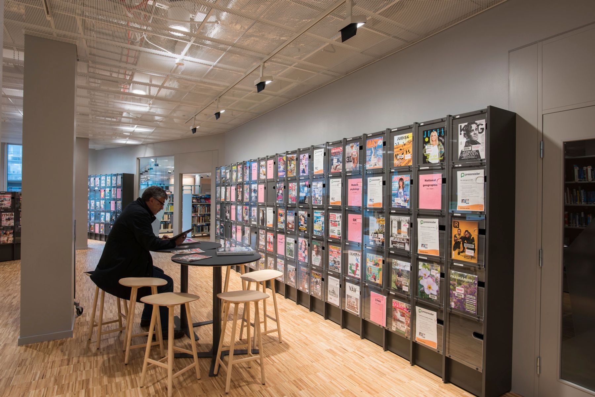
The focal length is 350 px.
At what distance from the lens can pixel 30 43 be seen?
420 centimetres

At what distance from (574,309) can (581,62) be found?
209cm

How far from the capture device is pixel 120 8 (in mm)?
3719

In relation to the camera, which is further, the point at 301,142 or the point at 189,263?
the point at 301,142

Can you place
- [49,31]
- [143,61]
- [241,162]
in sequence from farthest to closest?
[241,162], [143,61], [49,31]

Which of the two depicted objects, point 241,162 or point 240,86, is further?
point 241,162

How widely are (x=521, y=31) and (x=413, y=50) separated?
4.17ft

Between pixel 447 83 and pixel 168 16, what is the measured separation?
323 centimetres

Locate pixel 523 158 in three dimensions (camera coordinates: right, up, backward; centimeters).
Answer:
(214, 38, -328)

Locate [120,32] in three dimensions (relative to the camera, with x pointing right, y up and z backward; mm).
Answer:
(-2184, 2047, -4289)

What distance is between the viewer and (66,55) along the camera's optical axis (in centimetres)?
439

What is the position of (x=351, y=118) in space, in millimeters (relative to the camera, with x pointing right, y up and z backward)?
(827, 1220, -5312)

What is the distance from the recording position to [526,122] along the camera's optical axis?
3.26m

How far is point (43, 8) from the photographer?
145 inches

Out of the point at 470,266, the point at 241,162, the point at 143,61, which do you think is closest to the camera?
the point at 470,266

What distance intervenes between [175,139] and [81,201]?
3.48 m

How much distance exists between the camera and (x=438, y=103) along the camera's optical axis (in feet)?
13.4

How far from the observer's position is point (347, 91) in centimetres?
542

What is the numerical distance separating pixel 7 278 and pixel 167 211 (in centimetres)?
757

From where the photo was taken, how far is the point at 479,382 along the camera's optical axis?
3.19 metres

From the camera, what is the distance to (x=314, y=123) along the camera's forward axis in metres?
6.17

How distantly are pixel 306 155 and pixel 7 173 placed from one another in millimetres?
12056

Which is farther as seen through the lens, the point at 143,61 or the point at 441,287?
the point at 143,61
